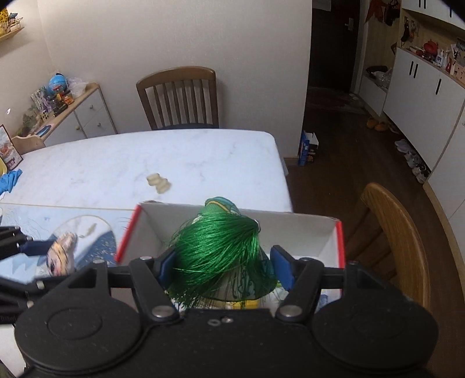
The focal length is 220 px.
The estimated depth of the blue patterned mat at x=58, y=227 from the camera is 409 mm.
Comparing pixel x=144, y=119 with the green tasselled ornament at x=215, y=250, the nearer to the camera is the green tasselled ornament at x=215, y=250.
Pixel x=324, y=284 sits 82 mm from the camera.
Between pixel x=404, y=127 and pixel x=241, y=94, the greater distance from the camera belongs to pixel x=404, y=127.
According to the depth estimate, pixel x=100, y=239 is 383 mm from the camera.
